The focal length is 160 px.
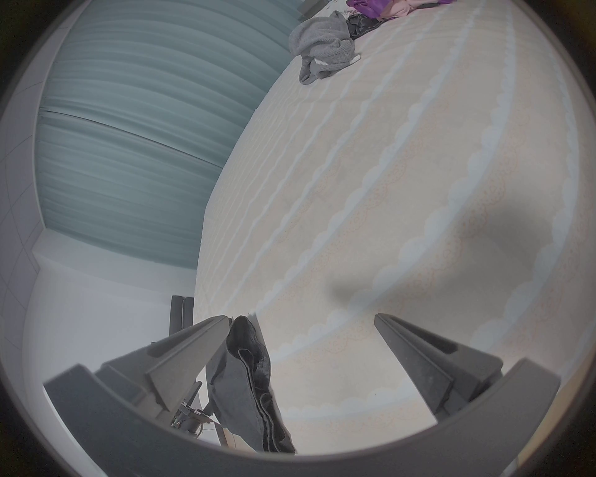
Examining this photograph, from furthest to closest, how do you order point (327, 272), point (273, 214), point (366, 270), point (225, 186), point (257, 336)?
point (225, 186) → point (273, 214) → point (257, 336) → point (327, 272) → point (366, 270)

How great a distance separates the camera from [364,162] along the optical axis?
5.95 inches

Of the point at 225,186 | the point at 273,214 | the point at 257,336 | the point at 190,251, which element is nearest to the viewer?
the point at 257,336

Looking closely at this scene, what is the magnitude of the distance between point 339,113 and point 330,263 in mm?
219

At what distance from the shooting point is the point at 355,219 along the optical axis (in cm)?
14.6

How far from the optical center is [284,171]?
0.280 meters

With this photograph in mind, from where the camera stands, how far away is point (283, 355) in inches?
6.62

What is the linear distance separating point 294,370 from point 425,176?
0.228 m

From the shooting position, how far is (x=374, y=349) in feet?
0.331

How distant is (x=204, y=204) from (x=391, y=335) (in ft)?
6.230

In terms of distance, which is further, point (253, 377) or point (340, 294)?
point (253, 377)

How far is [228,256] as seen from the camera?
15.89 inches

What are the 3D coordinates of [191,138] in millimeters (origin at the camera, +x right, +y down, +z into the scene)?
(-919, -867, 1106)

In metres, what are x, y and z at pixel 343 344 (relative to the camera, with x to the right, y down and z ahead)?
(0.039, 0.091, 0.121)

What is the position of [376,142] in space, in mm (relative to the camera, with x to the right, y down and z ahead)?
(83, -102, 144)

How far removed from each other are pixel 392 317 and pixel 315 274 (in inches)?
3.76

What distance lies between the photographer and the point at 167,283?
1774 mm

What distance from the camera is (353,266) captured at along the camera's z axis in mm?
136

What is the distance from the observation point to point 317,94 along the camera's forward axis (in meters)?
0.269

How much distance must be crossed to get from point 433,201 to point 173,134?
171.8cm

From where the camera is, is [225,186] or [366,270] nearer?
[366,270]

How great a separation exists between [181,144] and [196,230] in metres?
1.022

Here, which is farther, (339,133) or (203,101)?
(203,101)
